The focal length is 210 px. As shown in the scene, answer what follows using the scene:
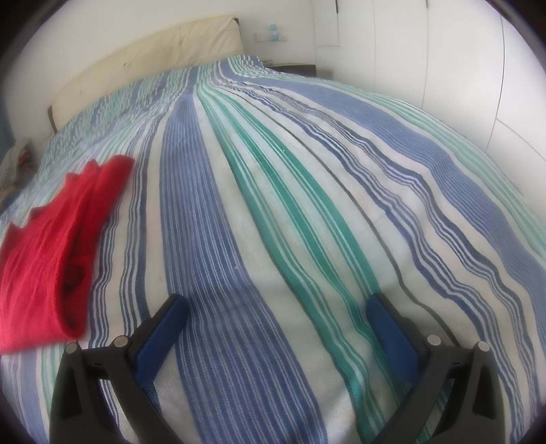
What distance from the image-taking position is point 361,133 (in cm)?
17.4

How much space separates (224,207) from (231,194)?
1.3 centimetres

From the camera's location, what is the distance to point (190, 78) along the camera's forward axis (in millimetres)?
829

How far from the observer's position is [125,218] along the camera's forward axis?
0.476ft

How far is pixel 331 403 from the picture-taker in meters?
0.061

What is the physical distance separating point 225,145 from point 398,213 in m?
0.167

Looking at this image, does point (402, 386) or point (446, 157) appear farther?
point (446, 157)

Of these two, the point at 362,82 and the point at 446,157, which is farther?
the point at 362,82

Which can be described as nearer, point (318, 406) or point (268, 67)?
point (318, 406)

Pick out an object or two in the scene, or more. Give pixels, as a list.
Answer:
- cream headboard (143,58)

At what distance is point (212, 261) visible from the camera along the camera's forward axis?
111 millimetres

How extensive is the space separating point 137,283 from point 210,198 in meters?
0.078

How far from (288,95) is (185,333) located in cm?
32.3

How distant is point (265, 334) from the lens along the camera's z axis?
84 millimetres

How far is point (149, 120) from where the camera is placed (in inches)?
13.38

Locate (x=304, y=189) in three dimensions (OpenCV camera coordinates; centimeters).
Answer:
(1.9, -3.2, 13.8)

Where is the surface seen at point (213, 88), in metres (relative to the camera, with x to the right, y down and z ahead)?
(-0.186, -0.443, 0.495)

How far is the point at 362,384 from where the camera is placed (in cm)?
6.5
